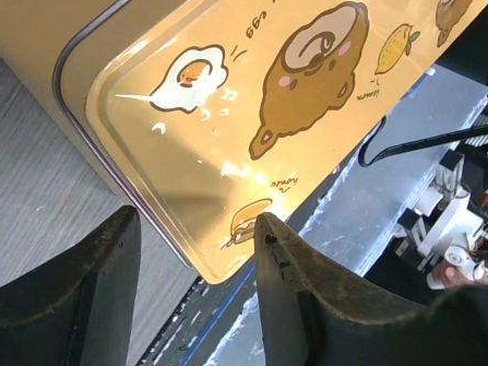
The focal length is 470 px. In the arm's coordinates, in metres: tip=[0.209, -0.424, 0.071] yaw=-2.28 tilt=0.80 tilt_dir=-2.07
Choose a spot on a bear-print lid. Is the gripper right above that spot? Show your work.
Bear-print lid: at (239, 98)
Going straight down, the gripper lands at: (195, 212)
Offset right in the image ≈ 0.010 m
Offset up in the image ≈ 0.043 m
Image right, in the arm's axes = (cos(yaw), sin(yaw)) = (cos(-2.28), sin(-2.28)) = (-0.651, -0.759)
Image up, in the arm's axes = (-sin(yaw), cos(yaw)) = (0.759, -0.651)
Move = offset right × image right + offset up × image up = 0.010 × (-0.651, -0.759) + 0.043 × (0.759, -0.651) = (0.026, -0.036) m
Target = tip + move = (0.209, -0.424) + (0.026, -0.036) = (0.235, -0.460) m
Length of the move = √(0.026² + (-0.036)²) = 0.044 m
Lined up (within 0.02 m)? 0.044 ≥ 0.02, so no
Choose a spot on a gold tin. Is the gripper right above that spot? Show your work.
Gold tin: at (227, 22)
Going straight down, the gripper lands at: (195, 212)
Offset right in the image ≈ 0.003 m
Offset up in the image ≈ 0.066 m
Image right, in the arm's axes = (cos(yaw), sin(yaw)) = (cos(-2.28), sin(-2.28)) = (-0.651, -0.759)
Image up, in the arm's axes = (-sin(yaw), cos(yaw)) = (0.759, -0.651)
Move = offset right × image right + offset up × image up = 0.003 × (-0.651, -0.759) + 0.066 × (0.759, -0.651) = (0.048, -0.045) m
Target = tip + move = (0.209, -0.424) + (0.048, -0.045) = (0.257, -0.469) m
Length of the move = √(0.048² + (-0.045)²) = 0.066 m
Lined up (within 0.02 m)? 0.066 ≥ 0.02, so no
